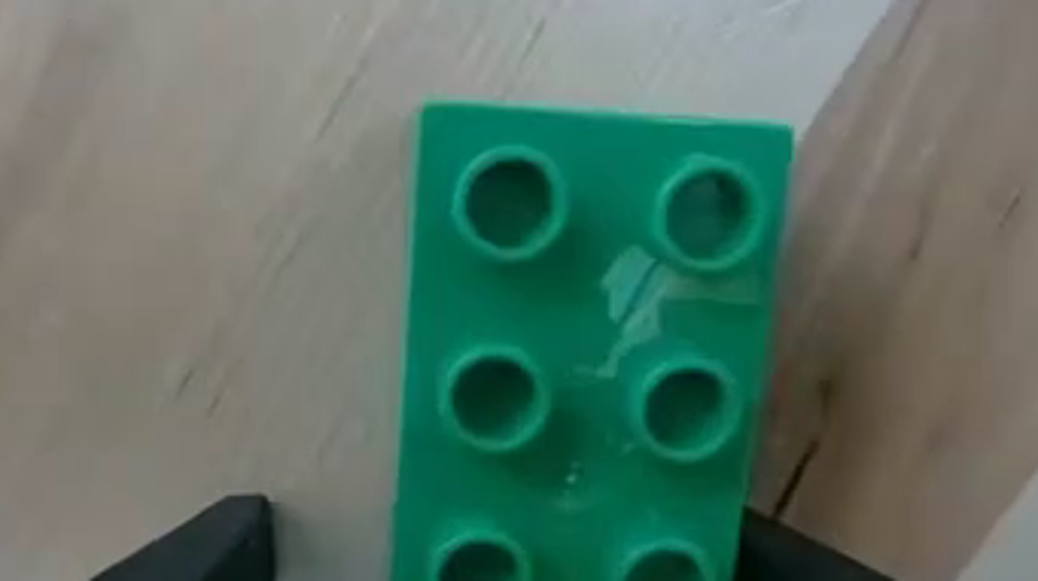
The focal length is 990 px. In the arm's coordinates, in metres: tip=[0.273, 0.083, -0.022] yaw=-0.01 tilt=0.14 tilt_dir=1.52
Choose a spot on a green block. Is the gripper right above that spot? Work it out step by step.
Green block: pixel (595, 491)
Where the gripper would land: (497, 549)
Gap right in the image ≈ 0.006 m
Gap up in the image ≈ 0.015 m
Image right, in the arm's axes = (cos(yaw), sin(yaw)) = (cos(-0.01), sin(-0.01)) = (1.000, -0.010)
Image up, in the arm's axes = (-sin(yaw), cos(yaw)) = (0.010, 1.000)
Move = gap right · image right + gap up · image up = 0.006 · (1.000, -0.010) + 0.015 · (0.010, 1.000) = (0.006, 0.015) m
Goal = tip + move = (0.273, 0.083) + (0.006, 0.015) = (0.279, 0.098) m
Distance to move = √(0.006² + 0.015²) = 0.016 m
Lined up (within 0.02 m)? 0.016 < 0.02, so yes
